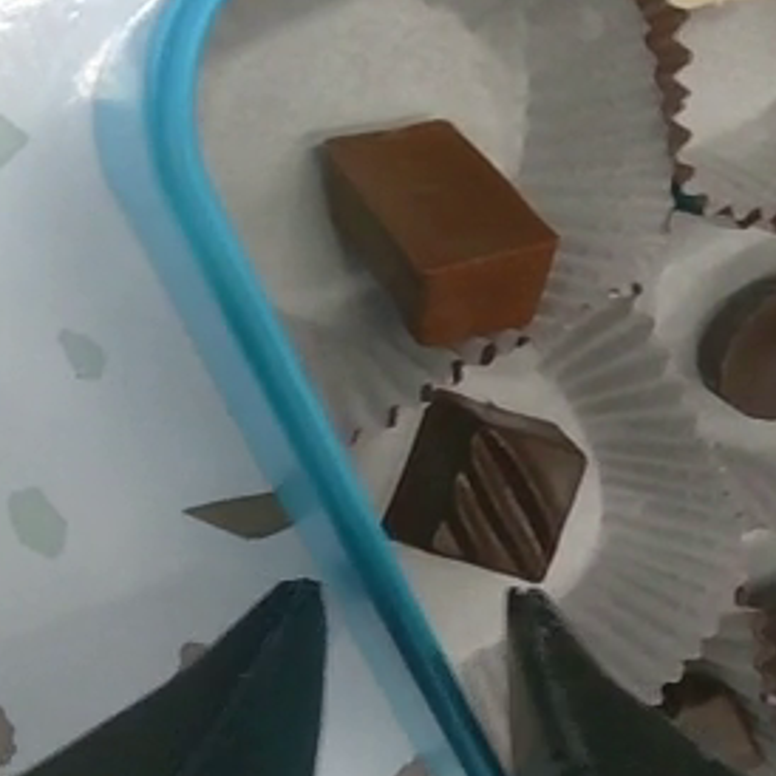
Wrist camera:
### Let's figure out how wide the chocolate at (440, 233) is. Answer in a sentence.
The chocolate at (440, 233) is approximately 0.023 m in width.

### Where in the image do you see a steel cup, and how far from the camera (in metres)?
I can't find the steel cup in this picture.

